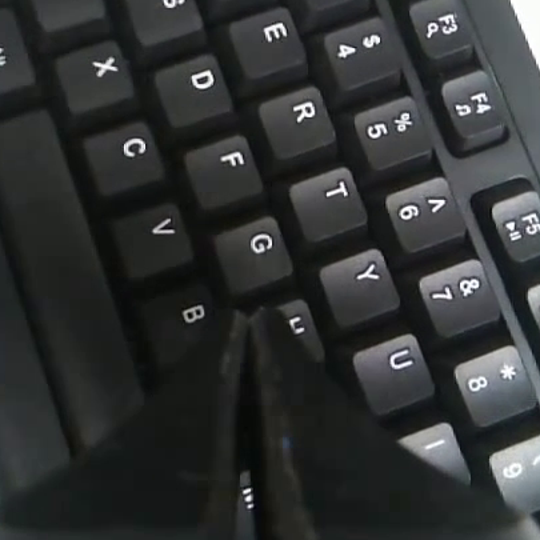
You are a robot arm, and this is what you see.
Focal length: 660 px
the keyboard at (x=202, y=80) offset from gripper (L/R)	0.01 metres to the left
the keyboard at (x=202, y=80) approach-axis distance ahead of gripper	0.04 metres
